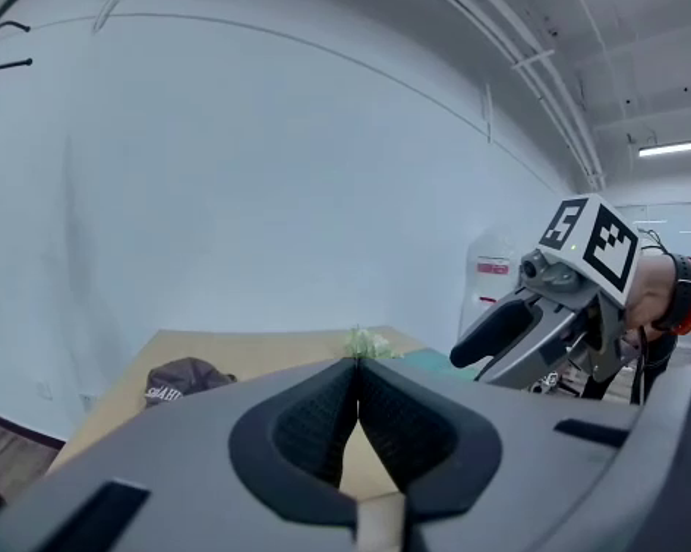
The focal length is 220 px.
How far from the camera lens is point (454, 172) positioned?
1.468m

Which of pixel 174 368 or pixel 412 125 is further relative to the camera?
pixel 412 125

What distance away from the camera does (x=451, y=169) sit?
144.9 cm

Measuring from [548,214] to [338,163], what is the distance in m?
3.368

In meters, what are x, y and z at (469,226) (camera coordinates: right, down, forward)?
(0.986, -0.382, 1.580)

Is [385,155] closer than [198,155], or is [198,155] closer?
[198,155]

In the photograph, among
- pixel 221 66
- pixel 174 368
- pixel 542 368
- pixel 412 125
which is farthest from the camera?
pixel 412 125

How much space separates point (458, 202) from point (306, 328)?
1.398m

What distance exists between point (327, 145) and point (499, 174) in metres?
1.825

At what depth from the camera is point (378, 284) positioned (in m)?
1.254

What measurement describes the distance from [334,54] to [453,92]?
3.793 feet

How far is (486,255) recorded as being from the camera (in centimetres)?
147.3

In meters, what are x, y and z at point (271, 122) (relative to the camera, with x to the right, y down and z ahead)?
(-0.374, -0.741, 0.905)

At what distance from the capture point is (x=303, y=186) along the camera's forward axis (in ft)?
3.328

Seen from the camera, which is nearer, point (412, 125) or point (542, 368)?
point (542, 368)

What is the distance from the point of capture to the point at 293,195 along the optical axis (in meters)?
0.999

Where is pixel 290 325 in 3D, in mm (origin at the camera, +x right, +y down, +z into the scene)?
(-264, 242, 1055)

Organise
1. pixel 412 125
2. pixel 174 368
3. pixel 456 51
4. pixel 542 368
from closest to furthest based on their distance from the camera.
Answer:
pixel 542 368, pixel 174 368, pixel 412 125, pixel 456 51

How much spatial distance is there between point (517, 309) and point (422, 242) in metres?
1.235

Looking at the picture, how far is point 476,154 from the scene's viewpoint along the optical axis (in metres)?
1.589

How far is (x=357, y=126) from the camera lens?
1.099 metres

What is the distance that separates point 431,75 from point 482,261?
5.239 feet

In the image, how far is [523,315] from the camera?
0.198 m
